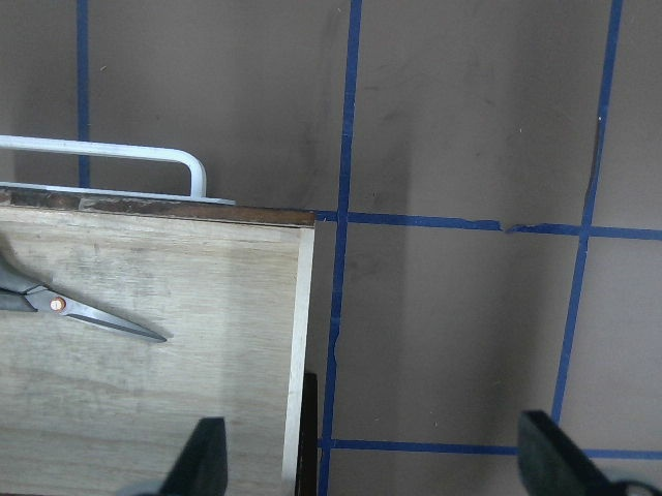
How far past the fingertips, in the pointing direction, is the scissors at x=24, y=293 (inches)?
7.2 inches
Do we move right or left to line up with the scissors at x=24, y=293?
Left
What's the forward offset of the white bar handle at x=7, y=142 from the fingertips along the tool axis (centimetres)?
15.5 centimetres
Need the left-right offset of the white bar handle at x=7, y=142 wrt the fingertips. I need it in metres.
0.221 metres left
